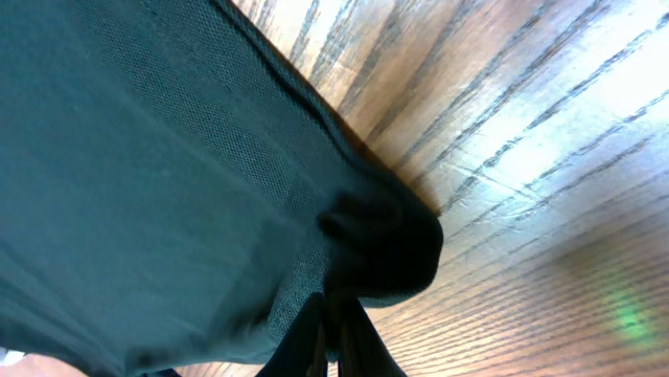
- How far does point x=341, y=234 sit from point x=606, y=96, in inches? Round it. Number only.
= 3
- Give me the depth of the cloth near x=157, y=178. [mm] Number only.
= 137
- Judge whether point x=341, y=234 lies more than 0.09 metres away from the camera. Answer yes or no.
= Yes
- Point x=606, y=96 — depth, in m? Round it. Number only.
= 0.07
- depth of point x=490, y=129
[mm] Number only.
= 83
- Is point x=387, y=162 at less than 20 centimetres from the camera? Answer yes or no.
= Yes
